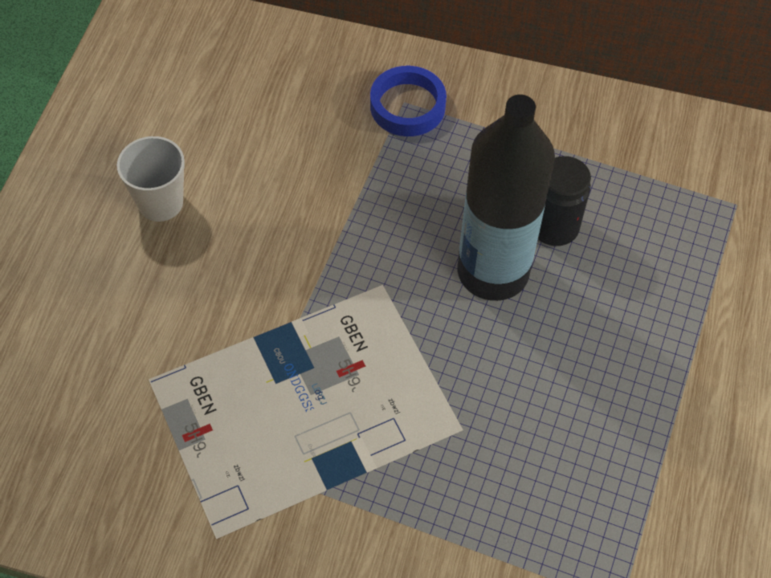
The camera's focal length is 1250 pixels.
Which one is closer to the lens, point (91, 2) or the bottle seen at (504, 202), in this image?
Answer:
The bottle seen at (504, 202).
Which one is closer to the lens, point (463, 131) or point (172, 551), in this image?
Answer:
Point (172, 551).
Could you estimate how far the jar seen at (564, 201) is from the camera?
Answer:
1.44 m.
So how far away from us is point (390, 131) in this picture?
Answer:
1.61 m.
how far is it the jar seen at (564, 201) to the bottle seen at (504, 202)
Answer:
0.16 m.
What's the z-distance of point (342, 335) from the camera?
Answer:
1.46 m.
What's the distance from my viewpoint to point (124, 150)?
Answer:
1.49 m.
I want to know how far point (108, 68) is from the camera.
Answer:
1.66 m.
